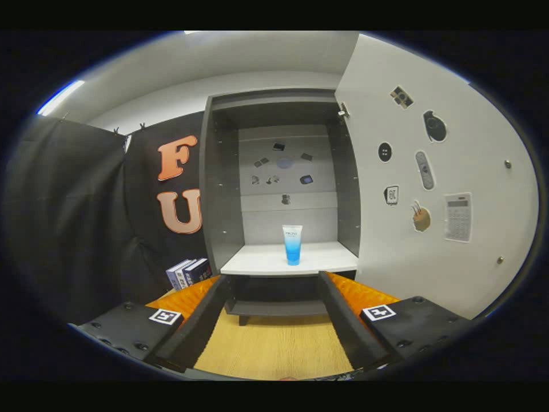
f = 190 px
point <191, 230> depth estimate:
100.3 cm
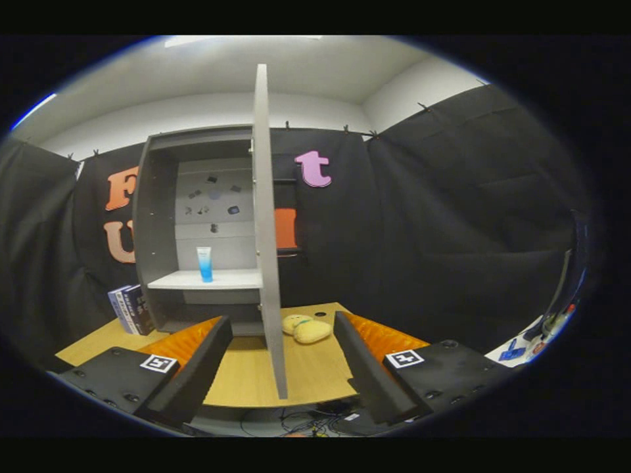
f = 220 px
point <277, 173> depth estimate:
121.3 cm
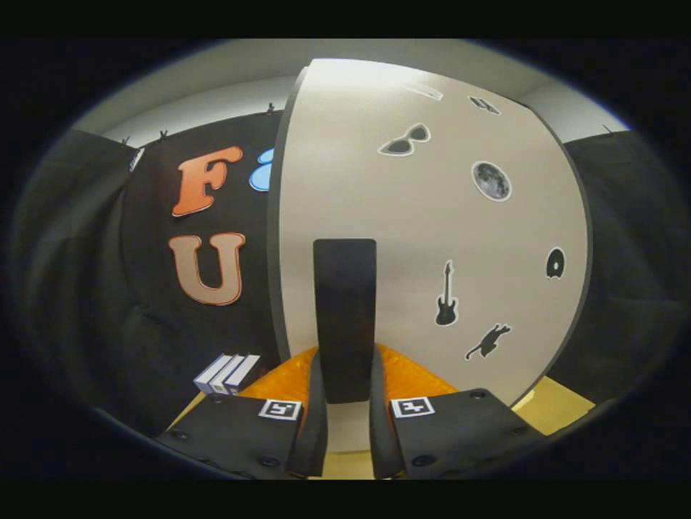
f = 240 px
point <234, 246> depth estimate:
72.7 cm
